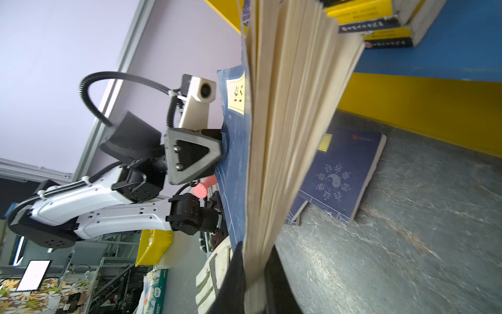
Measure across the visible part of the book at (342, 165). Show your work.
Physical size ≈ 13.0 cm
Edges: (323, 210), (359, 130)
Apparent size = sqrt((359 - 323)^2 + (210 - 130)^2) = 88 px
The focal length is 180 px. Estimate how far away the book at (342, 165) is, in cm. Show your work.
Depth = focal length * physical size / apparent size = 180 * 13.0 / 88 = 26.6 cm
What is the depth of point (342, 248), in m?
0.265
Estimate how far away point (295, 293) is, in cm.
29.6
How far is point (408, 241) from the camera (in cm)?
21.2
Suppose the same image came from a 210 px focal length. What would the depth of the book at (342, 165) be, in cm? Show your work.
Depth = focal length * physical size / apparent size = 210 * 13.0 / 88 = 31.0 cm
